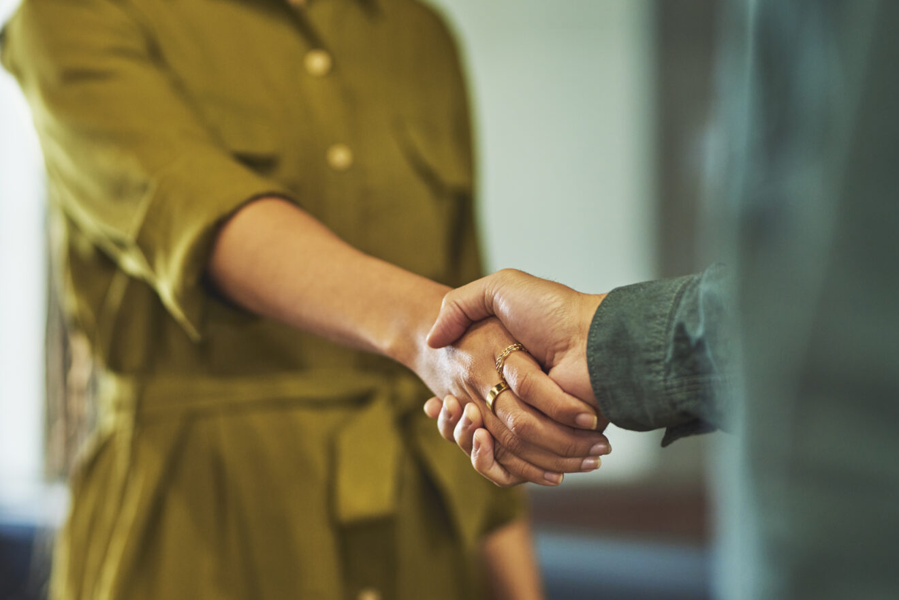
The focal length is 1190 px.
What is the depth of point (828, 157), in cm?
56.8
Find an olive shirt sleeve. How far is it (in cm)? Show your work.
Location: (665, 355)
Edges: (639, 430), (690, 275)
Size in the image = sqrt((690 - 639)^2 + (430 - 275)^2) = 163 px
Actual size ≈ 11.0 cm
Distance = focal length * actual size / size in the image = 1190 * 11.0 / 163 = 80.3 cm
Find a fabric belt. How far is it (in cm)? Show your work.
Location: (351, 443)
Edges: (103, 372), (470, 467)
Size in the image = sqrt((470 - 103)^2 + (467 - 372)^2) = 379 px
Actual size ≈ 37.7 cm
Distance = focal length * actual size / size in the image = 1190 * 37.7 / 379 = 118.4 cm
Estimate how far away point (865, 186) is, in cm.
55.8
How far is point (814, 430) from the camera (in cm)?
56.8
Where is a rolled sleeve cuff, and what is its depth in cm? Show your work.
Location: (191, 227)
Edges: (165, 305), (221, 154)
Size in the image = sqrt((221 - 165)^2 + (305 - 154)^2) = 161 px
Actual size ≈ 13.7 cm
Distance = focal length * actual size / size in the image = 1190 * 13.7 / 161 = 101.3 cm
